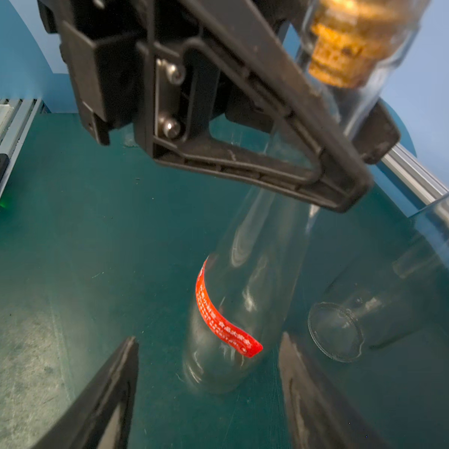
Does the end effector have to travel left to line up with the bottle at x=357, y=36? No.
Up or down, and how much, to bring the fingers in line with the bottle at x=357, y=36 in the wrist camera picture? 3.8 inches up.
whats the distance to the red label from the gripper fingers 3.6 inches.
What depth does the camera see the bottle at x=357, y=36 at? 2.6 inches.
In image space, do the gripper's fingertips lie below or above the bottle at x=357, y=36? Below.
